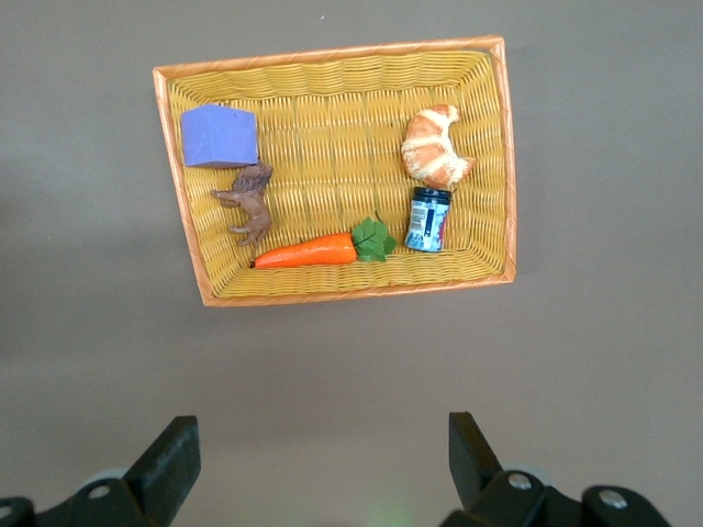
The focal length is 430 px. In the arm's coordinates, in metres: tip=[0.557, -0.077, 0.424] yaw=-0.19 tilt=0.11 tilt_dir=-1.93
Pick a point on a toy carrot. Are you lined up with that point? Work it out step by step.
Toy carrot: pixel (367, 244)
Where the gripper would land: (347, 245)
Gap right in the image ≈ 0.025 m
Gap up in the image ≈ 0.001 m
Image right, in the arm's axes = (cos(yaw), sin(yaw)) = (cos(-0.19), sin(-0.19)) = (0.982, -0.189)
Image up, in the arm's axes = (-sin(yaw), cos(yaw)) = (0.189, 0.982)
Move = gap right · image right + gap up · image up = 0.025 · (0.982, -0.189) + 0.001 · (0.189, 0.982) = (0.025, -0.004) m
Goal = tip + move = (0.557, -0.077) + (0.025, -0.004) = (0.582, -0.081) m
Length of the move = √(0.025² + (-0.004)²) = 0.025 m
Lined up (within 0.02 m)? 0.025 ≥ 0.02, so no
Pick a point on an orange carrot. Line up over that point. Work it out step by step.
Orange carrot: pixel (331, 249)
Where the gripper would land: (347, 245)
Gap right in the image ≈ -0.021 m
Gap up in the image ≈ -0.006 m
Image right, in the arm's axes = (cos(yaw), sin(yaw)) = (cos(-0.19), sin(-0.19)) = (0.982, -0.189)
Image up, in the arm's axes = (-sin(yaw), cos(yaw)) = (0.189, 0.982)
Move = gap right · image right + gap up · image up = -0.021 · (0.982, -0.189) + (-0.006) · (0.189, 0.982) = (-0.022, -0.002) m
Goal = tip + move = (0.557, -0.077) + (-0.022, -0.002) = (0.535, -0.079) m
Length of the move = √((-0.022)² + (-0.002)²) = 0.022 m
Lined up before the move (within 0.02 m)? 0.022 ≥ 0.02, so no
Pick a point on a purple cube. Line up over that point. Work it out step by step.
Purple cube: pixel (218, 134)
Where the gripper would land: (347, 245)
Gap right in the image ≈ -0.138 m
Gap up in the image ≈ 0.134 m
Image right, in the arm's axes = (cos(yaw), sin(yaw)) = (cos(-0.19), sin(-0.19)) = (0.982, -0.189)
Image up, in the arm's axes = (-sin(yaw), cos(yaw)) = (0.189, 0.982)
Move = gap right · image right + gap up · image up = -0.138 · (0.982, -0.189) + 0.134 · (0.189, 0.982) = (-0.110, 0.158) m
Goal = tip + move = (0.557, -0.077) + (-0.110, 0.158) = (0.447, 0.081) m
Length of the move = √((-0.110)² + 0.158²) = 0.193 m
Lined up before the move (within 0.02 m)? 0.193 ≥ 0.02, so no
